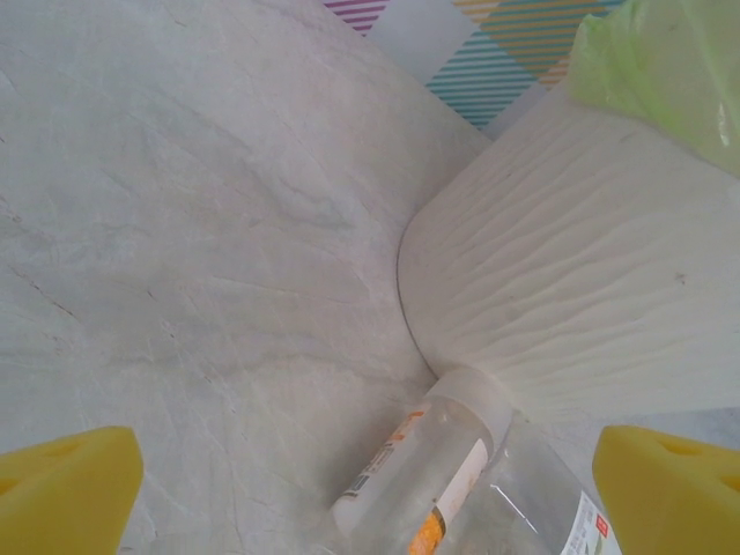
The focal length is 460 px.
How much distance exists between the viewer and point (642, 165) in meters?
0.202

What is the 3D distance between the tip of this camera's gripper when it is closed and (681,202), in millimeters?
179

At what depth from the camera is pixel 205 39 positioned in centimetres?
36.0

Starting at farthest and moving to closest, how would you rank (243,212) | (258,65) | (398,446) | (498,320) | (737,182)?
1. (258,65)
2. (243,212)
3. (498,320)
4. (398,446)
5. (737,182)

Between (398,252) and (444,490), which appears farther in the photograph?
(398,252)

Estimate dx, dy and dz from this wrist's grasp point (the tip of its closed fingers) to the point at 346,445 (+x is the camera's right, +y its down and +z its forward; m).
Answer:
(-0.012, 0.073, 0.201)

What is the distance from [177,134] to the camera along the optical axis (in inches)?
12.33

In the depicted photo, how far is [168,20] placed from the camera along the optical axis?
347mm

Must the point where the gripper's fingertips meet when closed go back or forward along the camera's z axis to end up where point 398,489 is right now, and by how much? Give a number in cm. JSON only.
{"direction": "forward", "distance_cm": 15.5}

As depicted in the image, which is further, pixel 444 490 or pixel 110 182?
pixel 110 182

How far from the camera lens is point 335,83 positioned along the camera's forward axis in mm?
427

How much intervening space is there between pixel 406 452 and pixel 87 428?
0.552 feet

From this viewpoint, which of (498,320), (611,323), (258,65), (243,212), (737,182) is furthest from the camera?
(258,65)

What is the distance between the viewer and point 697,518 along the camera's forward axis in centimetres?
6.6

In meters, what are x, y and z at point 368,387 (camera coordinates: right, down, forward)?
(0.003, 0.076, 0.319)

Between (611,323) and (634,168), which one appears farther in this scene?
(611,323)

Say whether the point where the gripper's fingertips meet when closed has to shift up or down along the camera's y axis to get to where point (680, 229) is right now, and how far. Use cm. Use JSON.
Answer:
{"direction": "up", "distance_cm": 5.7}

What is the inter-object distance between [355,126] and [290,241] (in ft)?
0.494

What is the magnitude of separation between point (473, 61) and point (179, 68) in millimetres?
310

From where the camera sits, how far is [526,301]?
266mm

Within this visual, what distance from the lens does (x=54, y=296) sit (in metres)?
0.236

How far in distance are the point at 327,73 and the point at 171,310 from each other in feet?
0.909

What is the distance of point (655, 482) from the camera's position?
0.246ft

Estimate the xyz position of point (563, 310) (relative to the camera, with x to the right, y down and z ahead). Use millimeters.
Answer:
(111, 17, 250)

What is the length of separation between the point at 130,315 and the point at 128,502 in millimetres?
185

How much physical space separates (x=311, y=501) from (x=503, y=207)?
0.689 feet

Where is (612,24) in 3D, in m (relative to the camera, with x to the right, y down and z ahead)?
(0.127, -0.129, 0.228)
